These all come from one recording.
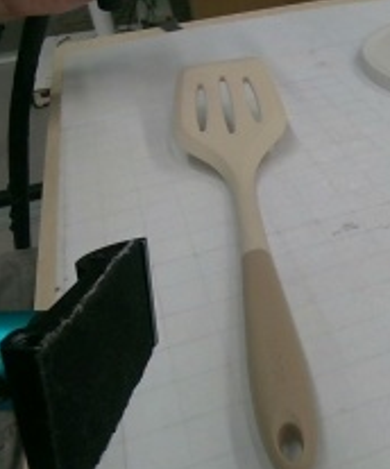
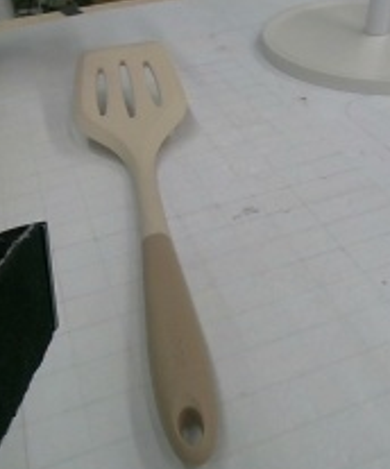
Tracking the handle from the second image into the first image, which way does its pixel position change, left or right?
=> Right.
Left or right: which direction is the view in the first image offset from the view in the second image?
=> Left.
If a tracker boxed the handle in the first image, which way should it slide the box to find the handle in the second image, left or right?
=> Left.
